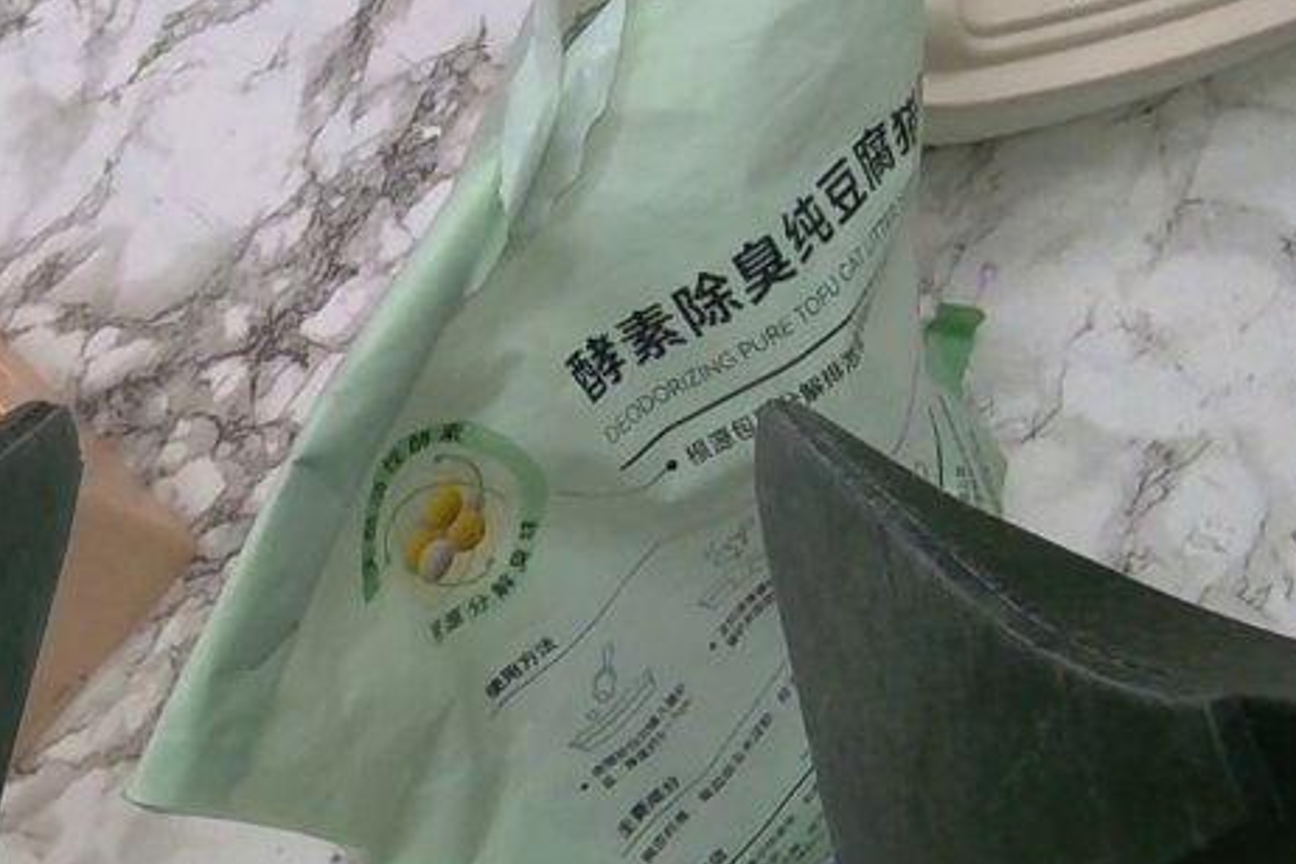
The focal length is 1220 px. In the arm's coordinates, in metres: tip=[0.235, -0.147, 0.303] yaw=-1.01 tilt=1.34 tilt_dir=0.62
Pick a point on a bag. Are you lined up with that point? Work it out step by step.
Bag: at (646, 433)
Spot straight below the gripper: (592, 627)
Error right in the image ≈ 0.018 m
Error up in the image ≈ 0.032 m
Image right, in the arm's axes = (cos(yaw), sin(yaw)) = (cos(-1.01), sin(-1.01)) = (0.532, -0.847)
Image up, in the arm's axes = (-sin(yaw), cos(yaw)) = (0.847, 0.532)
Move = error right × image right + error up × image up = 0.018 × (0.532, -0.847) + 0.032 × (0.847, 0.532) = (0.037, 0.002) m
New position = tip + move = (0.235, -0.147) + (0.037, 0.002) = (0.272, -0.145) m
Length of the move = √(0.037² + 0.002²) = 0.037 m
Lined up (within 0.02 m)? 0.037 ≥ 0.02, so no
